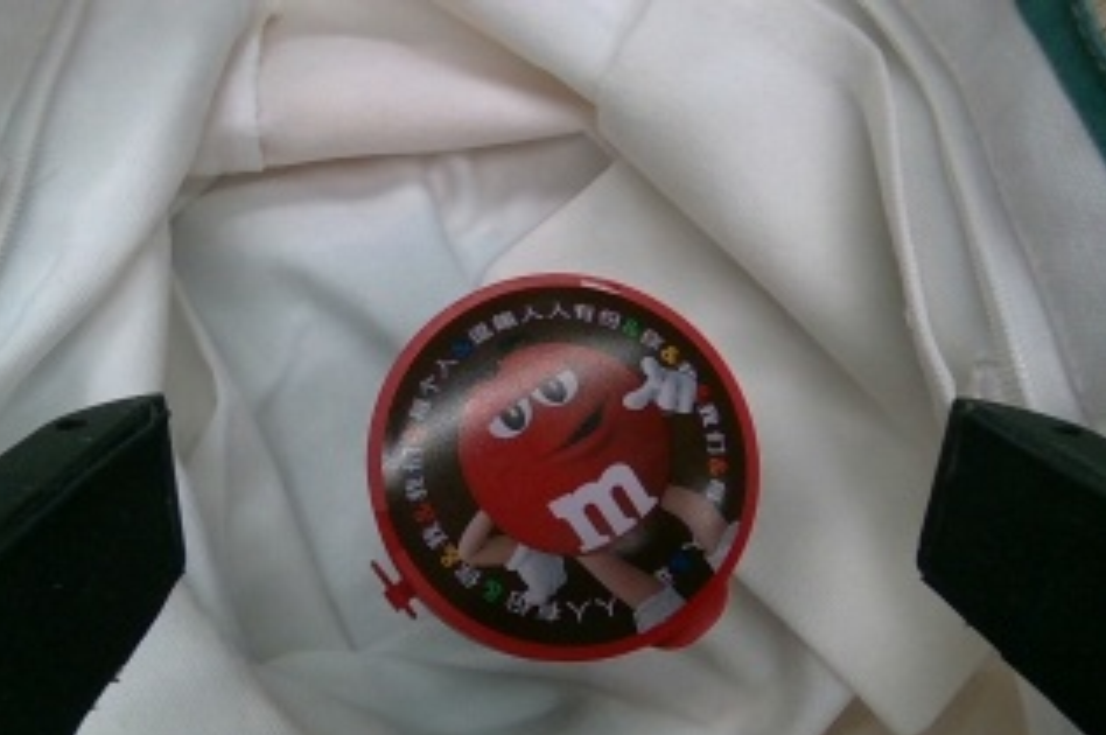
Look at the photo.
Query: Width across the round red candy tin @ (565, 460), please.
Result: 6.3 centimeters.
